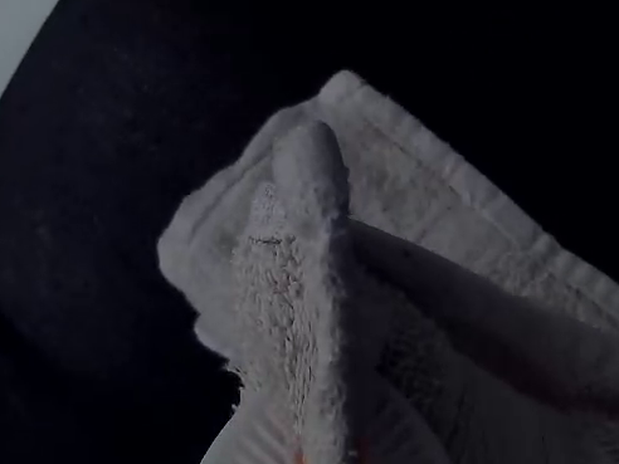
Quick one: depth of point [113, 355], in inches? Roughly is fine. 12 inches
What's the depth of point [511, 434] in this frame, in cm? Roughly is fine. 14 centimetres
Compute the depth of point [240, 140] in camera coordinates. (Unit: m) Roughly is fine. 0.28 metres
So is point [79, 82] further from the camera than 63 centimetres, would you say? no
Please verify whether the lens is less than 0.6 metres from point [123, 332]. yes
